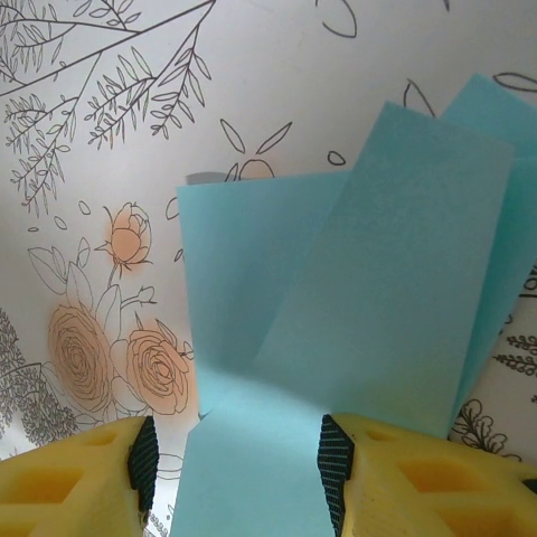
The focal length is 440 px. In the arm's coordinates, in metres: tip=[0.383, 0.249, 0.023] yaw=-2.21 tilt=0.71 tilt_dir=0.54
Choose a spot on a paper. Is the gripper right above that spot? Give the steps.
Paper: at (364, 335)
Going straight down, the gripper lands at: (271, 414)
Gap right in the picture ≈ 0.022 m
Gap up in the picture ≈ 0.024 m
Picture right, in the arm's axes = (cos(yaw), sin(yaw)) = (cos(-2.21), sin(-2.21)) = (-0.597, -0.803)
Picture up, in the arm's axes = (-sin(yaw), cos(yaw)) = (0.803, -0.597)
Move = gap right · picture right + gap up · picture up = 0.022 · (-0.597, -0.803) + 0.024 · (0.803, -0.597) = (0.006, -0.032) m
Target = tip + move = (0.383, 0.249) + (0.006, -0.032) = (0.389, 0.217) m
Length of the move = √(0.006² + (-0.032)²) = 0.033 m
Lined up (within 0.02 m)? 0.033 ≥ 0.02, so no
